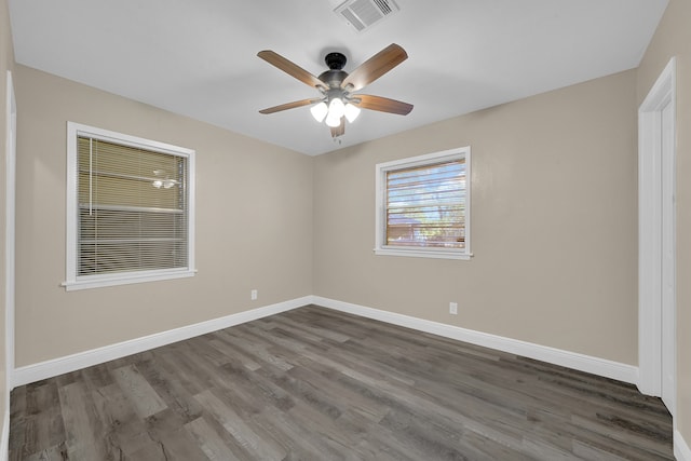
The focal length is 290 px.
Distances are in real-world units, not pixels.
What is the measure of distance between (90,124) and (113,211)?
82 centimetres

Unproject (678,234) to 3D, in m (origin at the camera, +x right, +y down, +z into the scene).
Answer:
(1.88, 0.02, 1.62)

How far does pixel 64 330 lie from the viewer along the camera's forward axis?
2520 millimetres

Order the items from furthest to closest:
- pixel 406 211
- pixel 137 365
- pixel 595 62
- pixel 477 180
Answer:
pixel 406 211, pixel 477 180, pixel 137 365, pixel 595 62

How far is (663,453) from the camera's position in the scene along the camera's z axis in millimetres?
1623

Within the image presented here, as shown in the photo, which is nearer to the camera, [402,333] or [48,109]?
[48,109]

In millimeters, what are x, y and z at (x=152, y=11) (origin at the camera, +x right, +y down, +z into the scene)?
(-1194, -1358, 1778)

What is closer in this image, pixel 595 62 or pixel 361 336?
pixel 595 62

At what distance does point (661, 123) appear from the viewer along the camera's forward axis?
2125 mm

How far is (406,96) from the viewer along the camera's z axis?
111 inches

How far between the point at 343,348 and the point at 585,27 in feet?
10.7

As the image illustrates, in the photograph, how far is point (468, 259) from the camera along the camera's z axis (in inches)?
127

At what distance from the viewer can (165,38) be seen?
2021mm

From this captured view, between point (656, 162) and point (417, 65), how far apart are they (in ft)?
6.34

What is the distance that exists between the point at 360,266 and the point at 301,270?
106 cm

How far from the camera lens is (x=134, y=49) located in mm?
2131

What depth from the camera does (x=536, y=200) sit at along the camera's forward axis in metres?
2.80

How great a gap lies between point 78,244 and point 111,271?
377mm

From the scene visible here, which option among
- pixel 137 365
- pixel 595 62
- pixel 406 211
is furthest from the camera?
pixel 406 211

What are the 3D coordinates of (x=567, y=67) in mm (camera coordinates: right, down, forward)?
(1809, -1329, 2340)

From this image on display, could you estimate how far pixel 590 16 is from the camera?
1793 millimetres

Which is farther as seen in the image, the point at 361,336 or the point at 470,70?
the point at 361,336

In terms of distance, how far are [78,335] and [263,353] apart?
1648mm
